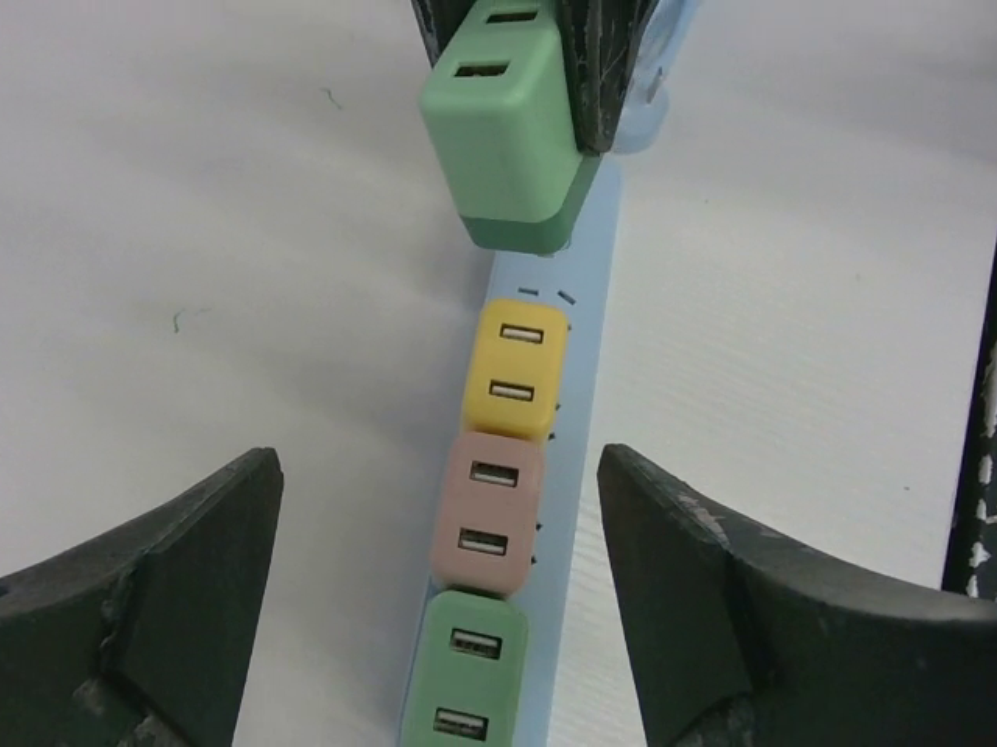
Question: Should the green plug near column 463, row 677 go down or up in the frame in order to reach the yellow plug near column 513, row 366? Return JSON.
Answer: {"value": "up"}

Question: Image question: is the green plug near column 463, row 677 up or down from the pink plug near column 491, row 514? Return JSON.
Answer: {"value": "down"}

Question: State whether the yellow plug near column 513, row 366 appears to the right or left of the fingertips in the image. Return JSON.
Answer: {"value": "right"}

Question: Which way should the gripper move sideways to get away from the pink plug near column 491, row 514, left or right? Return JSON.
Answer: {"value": "left"}

